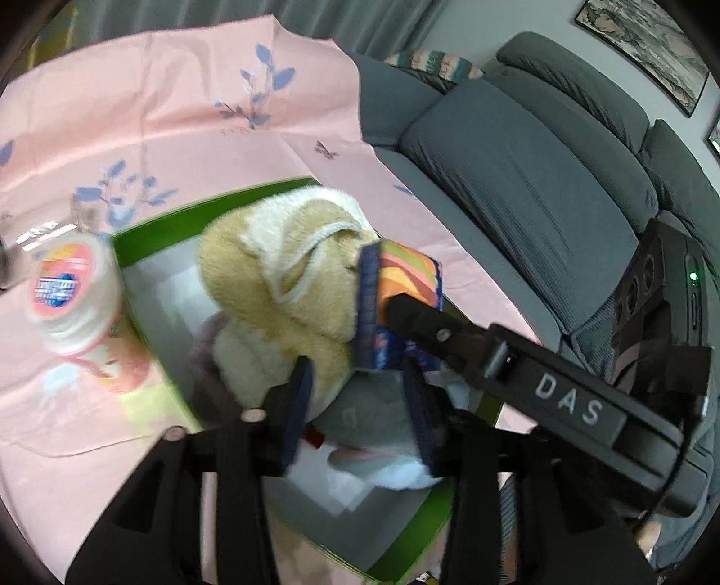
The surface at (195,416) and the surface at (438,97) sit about 0.988 m from each other.
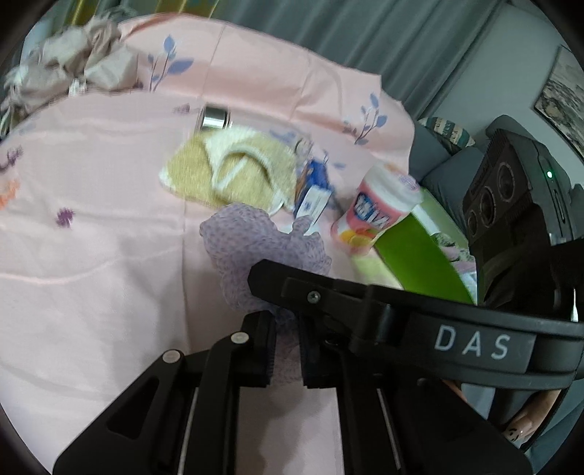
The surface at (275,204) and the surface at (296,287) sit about 0.155 m from each other.
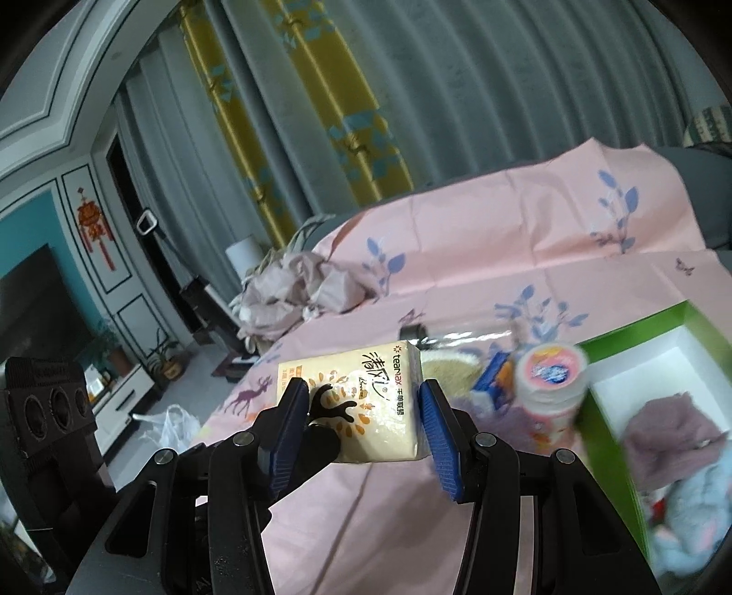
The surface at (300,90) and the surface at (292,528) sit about 1.325 m from each other.
